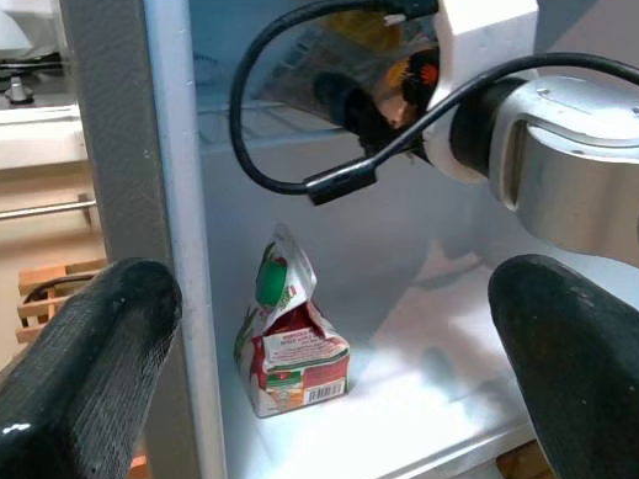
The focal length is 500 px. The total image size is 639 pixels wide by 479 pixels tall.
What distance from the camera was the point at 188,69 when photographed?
0.154m

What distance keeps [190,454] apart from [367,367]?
0.171m

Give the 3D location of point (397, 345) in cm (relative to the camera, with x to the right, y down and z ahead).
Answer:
(6.0, 8.3, 39.2)

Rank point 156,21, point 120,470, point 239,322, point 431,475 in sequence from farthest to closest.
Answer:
point 239,322 > point 431,475 > point 156,21 > point 120,470

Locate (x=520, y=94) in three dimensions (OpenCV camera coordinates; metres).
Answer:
(0.083, -0.060, 0.211)

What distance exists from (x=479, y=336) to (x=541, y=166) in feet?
0.758

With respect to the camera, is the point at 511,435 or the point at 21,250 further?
the point at 21,250

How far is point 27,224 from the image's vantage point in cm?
54.6

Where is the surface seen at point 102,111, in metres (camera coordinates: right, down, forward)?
(-0.069, -0.041, 0.155)

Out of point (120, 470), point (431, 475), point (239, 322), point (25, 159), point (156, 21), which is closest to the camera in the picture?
point (120, 470)

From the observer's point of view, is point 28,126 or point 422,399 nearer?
point 422,399

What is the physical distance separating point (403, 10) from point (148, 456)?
23.1 cm

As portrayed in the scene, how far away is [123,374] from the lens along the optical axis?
2.86 inches

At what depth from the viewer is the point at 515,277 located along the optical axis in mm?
90

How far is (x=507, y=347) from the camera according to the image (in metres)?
0.097

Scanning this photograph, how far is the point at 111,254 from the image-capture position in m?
0.180

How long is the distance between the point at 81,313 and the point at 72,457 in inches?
0.80

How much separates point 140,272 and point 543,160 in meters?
0.168

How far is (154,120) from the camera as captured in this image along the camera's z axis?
0.158 metres

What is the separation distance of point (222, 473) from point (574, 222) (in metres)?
0.199

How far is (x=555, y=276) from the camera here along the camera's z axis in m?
0.085

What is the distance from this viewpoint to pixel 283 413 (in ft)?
1.087
